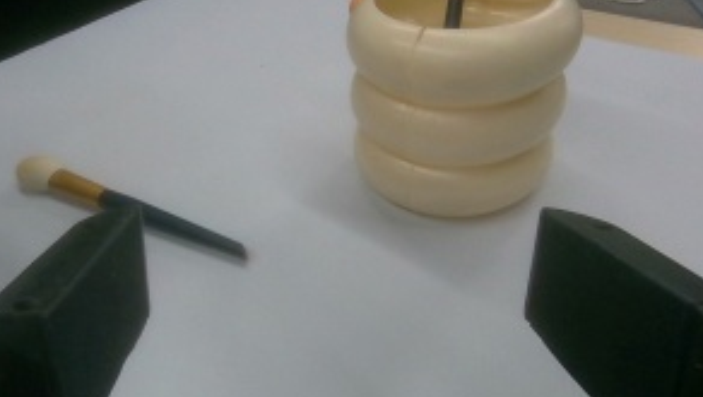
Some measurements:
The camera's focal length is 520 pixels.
depth of the point at (619, 304): 3.3 in
depth reading for the point at (71, 92): 15.8 in
farther from camera (the point at (66, 92) vs the point at (318, 328)): the point at (66, 92)
